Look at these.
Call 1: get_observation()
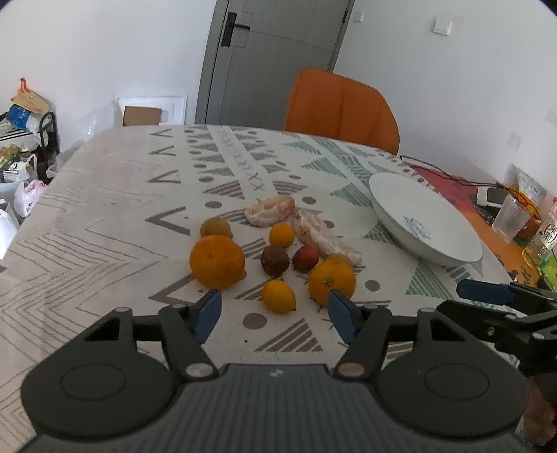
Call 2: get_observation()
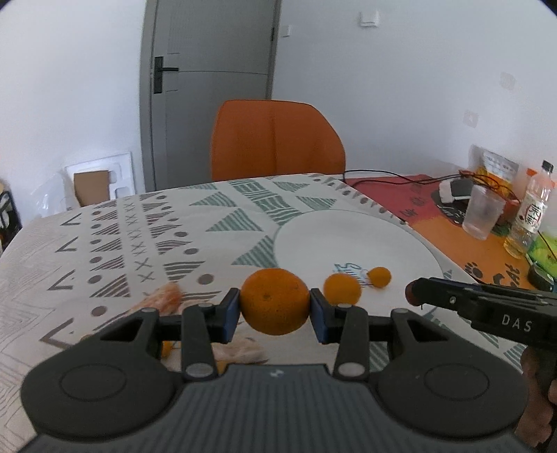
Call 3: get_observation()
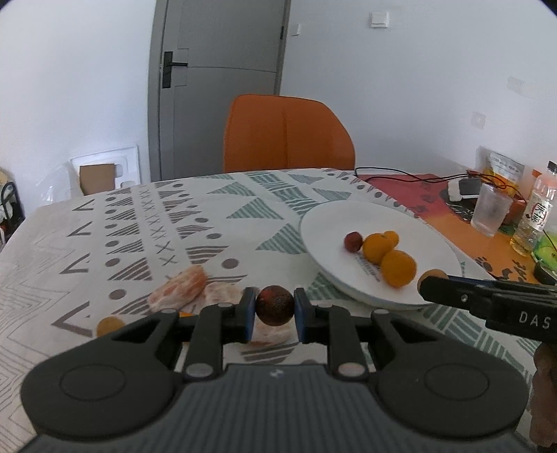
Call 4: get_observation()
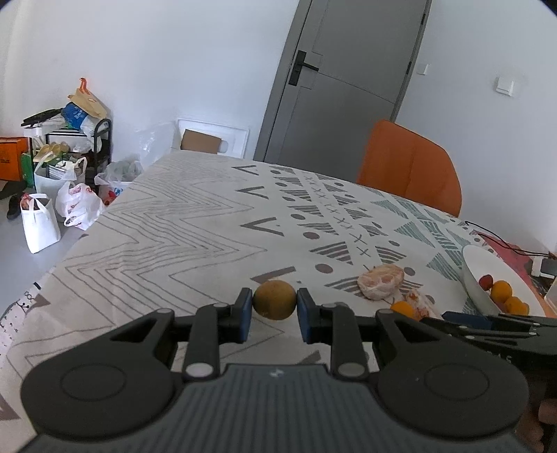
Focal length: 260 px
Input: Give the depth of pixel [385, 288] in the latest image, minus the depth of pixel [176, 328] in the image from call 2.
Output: 131 mm
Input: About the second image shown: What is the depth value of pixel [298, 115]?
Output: around 817 mm
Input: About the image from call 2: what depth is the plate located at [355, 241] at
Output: around 346 mm
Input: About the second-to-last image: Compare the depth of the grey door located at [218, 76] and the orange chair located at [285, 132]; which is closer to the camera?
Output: the orange chair
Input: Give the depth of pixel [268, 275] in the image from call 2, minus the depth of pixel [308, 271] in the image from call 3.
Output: -142 mm
